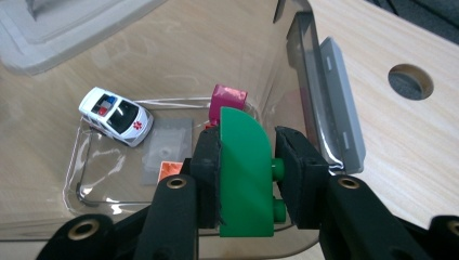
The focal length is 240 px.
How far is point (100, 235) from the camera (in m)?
0.054
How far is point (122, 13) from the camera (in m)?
0.315
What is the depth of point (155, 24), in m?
0.310
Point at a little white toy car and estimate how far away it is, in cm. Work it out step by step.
Pixel: (114, 115)
Edge pixels: (106, 134), (124, 97)
Span in the image = √((124 - 106)² + (134 - 97)²) = 41 px
True span ≈ 4.0 cm
Depth = focal length × true span / span in the image = 240 × 4.0 / 41 = 23.4 cm
